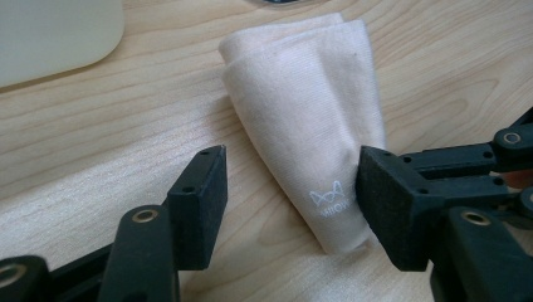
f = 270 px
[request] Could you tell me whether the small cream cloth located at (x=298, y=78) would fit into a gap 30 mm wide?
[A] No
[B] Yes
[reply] A
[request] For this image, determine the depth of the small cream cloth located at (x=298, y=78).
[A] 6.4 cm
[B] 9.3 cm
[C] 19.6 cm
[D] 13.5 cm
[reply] B
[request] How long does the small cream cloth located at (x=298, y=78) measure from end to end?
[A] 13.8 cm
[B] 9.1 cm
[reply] B
